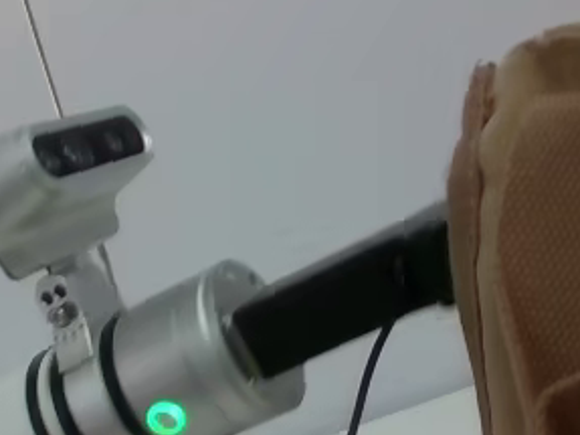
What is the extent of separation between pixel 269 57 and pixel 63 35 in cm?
14.5

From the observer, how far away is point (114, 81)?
2.834ft

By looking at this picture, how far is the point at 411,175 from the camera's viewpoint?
911mm

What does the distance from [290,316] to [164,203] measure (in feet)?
1.355

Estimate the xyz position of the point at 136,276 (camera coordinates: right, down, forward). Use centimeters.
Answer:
(-11.1, 4.2, 87.8)

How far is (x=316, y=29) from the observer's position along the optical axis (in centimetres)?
88.8

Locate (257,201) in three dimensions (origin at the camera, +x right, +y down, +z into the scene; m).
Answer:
(-0.023, -0.012, 0.890)

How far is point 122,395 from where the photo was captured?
0.495 meters

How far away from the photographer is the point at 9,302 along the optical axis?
85.9 cm

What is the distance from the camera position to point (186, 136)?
2.876 feet

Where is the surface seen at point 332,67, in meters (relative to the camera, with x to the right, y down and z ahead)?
(0.030, -0.107, 0.893)

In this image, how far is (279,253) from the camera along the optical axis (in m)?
0.897

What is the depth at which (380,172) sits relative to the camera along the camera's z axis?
90.7 cm

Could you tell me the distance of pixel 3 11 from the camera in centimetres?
84.6
